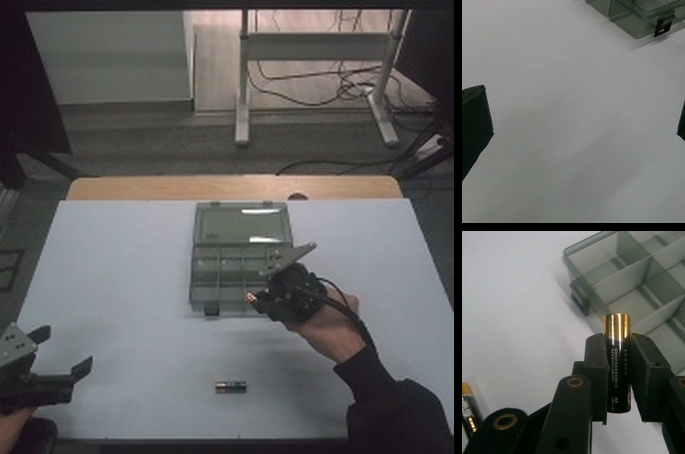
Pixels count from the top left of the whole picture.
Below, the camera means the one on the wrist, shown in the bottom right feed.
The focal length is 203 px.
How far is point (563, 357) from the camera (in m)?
0.190
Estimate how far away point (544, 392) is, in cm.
17.9
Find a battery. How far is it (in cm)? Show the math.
Location: (616, 366)
Edge pixels: (617, 314), (617, 412)
Span in the image = 412 - 314 = 98 px
True span: about 4.4 cm
Distance from the camera = focal length * true span / span in the image = 203 * 4.4 / 98 = 9.1 cm
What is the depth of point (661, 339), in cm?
19.4
